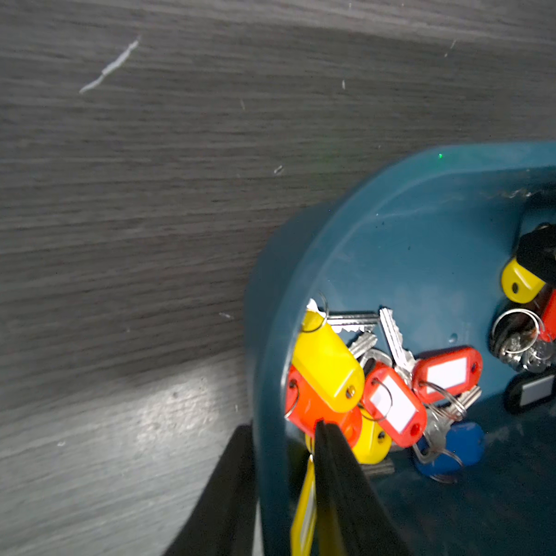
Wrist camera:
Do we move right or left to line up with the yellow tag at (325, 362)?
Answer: right
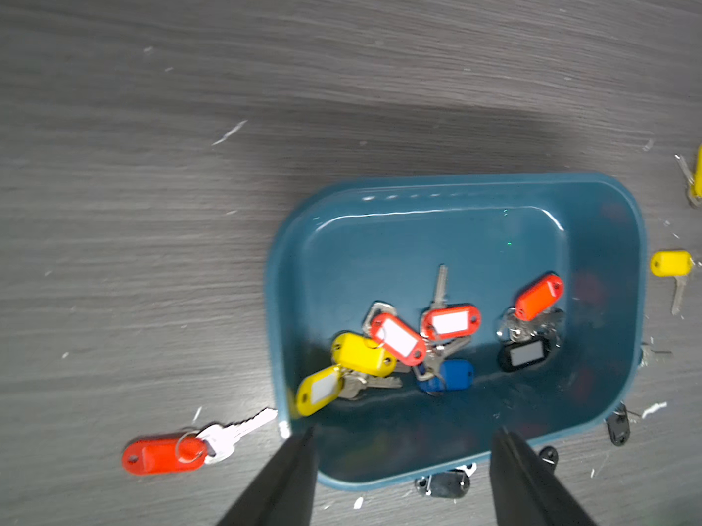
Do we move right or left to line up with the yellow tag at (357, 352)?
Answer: left
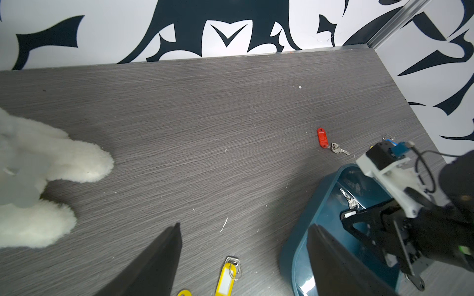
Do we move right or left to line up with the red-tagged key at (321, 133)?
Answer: right
